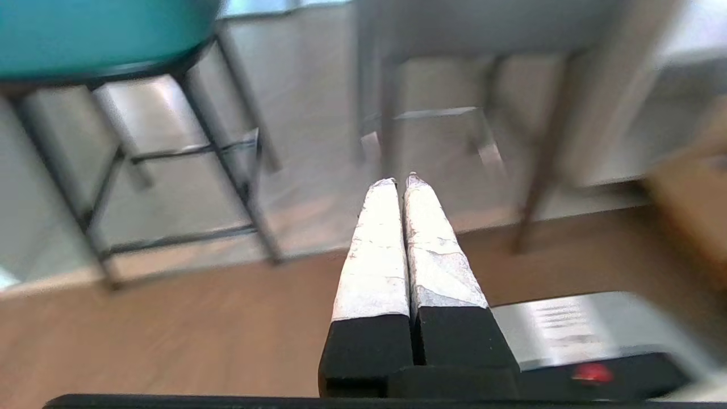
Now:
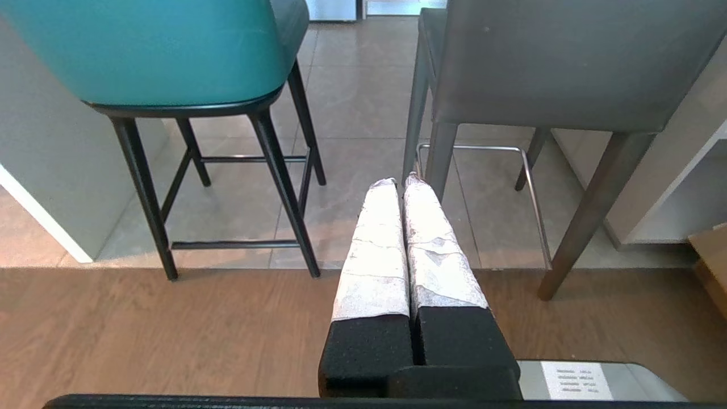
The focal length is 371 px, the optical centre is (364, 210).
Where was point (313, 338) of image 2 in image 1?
[283, 327]
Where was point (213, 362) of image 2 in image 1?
[171, 371]
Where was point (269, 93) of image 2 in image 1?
[193, 46]
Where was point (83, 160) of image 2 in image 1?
out of view
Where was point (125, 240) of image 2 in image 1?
[57, 255]
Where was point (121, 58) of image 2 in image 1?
out of view
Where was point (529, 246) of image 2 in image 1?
[497, 205]
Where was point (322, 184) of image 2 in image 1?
[278, 170]
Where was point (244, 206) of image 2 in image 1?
[192, 202]
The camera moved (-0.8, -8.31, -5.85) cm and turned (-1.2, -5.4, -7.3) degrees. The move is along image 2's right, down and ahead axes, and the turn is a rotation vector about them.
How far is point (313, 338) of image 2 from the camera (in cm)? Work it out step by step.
Match in image 1: (283, 327)
Lens distortion: small
Corrected for the turn = (283, 327) rotated by (1.2, 5.4, 7.3) degrees = (306, 308)
Parallax in y = 308 - 338 = -30 px
Pixels from centre = 308 - 210 = 98 px
Depth = (focal length × move down - pixels from centre × move ahead) / parallax = (371 × (-8.31) - 98 × (-5.85)) / (-30) = (-3083.01 - (-573.3)) / (-30) = -2509.71 / (-30) = 83.7 cm
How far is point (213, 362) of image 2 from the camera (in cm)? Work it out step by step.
Match in image 1: (171, 371)
Lens distortion: small
Corrected for the turn = (171, 371) rotated by (1.2, 5.4, 7.3) degrees = (198, 333)
Parallax in y = 333 - 362 = -29 px
Pixels from centre = 333 - 210 = 123 px
Depth = (focal length × move down - pixels from centre × move ahead) / parallax = (371 × (-8.31) - 123 × (-5.85)) / (-29) = (-3083.01 - (-719.55)) / (-29) = -2363.46 / (-29) = 81.5 cm
